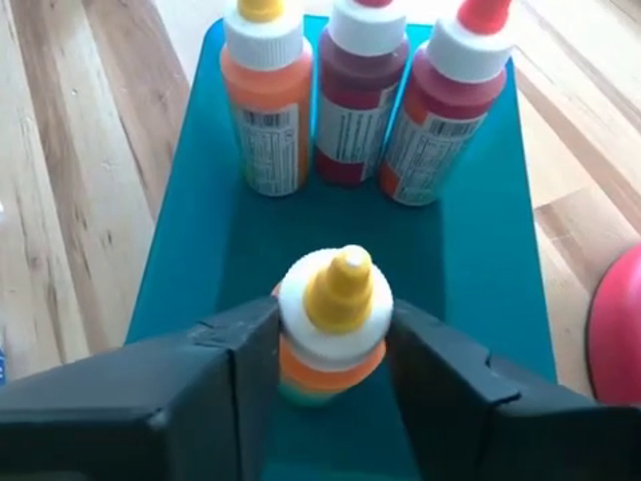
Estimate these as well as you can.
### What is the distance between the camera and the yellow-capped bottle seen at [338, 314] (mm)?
roughly 94 mm

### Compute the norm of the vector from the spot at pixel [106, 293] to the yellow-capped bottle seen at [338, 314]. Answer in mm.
roughly 147 mm

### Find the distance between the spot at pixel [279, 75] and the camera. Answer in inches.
roughly 5.5 in

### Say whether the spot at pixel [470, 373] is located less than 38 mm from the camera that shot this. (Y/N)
N

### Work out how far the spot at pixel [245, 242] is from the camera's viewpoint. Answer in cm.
roughly 20.2 cm

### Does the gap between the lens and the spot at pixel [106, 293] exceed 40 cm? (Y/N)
N

